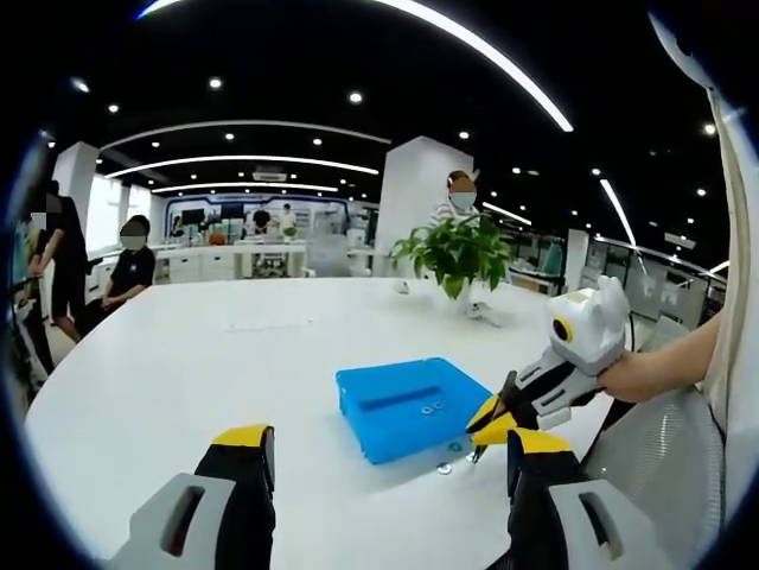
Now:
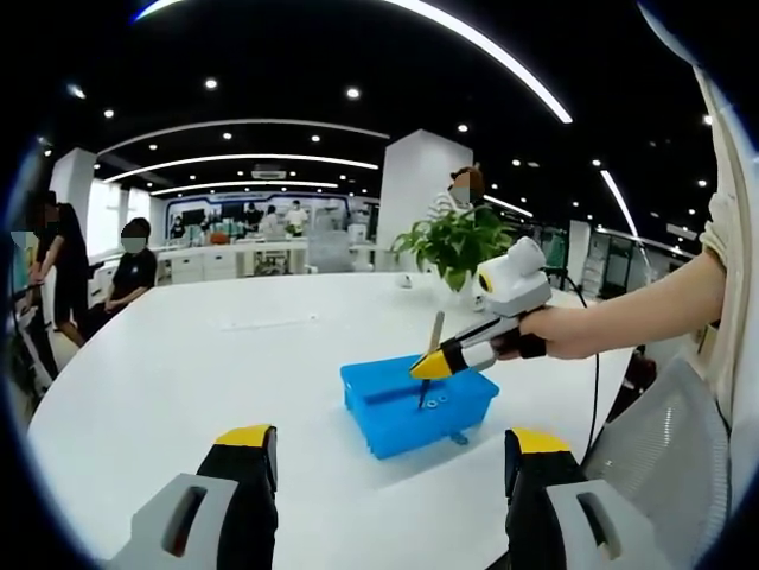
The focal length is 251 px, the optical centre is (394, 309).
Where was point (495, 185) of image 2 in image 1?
[494, 193]
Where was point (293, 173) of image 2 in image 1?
[294, 176]
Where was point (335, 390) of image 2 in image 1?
[330, 394]
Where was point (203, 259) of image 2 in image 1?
[201, 259]
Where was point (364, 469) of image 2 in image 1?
[360, 473]
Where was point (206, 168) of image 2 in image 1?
[208, 167]
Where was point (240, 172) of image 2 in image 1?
[241, 173]
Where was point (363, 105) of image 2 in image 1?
[365, 109]
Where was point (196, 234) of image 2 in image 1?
[195, 234]
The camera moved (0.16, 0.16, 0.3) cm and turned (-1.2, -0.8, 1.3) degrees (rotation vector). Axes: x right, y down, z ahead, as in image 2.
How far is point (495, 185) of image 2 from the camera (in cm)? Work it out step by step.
Same point in image 1: (494, 193)
Lens distortion: too large to triangulate
Estimated depth ≈ 451.5 cm
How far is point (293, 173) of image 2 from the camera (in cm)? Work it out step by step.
Same point in image 1: (294, 176)
Lens distortion: too large to triangulate
Estimated depth ≈ 452.8 cm
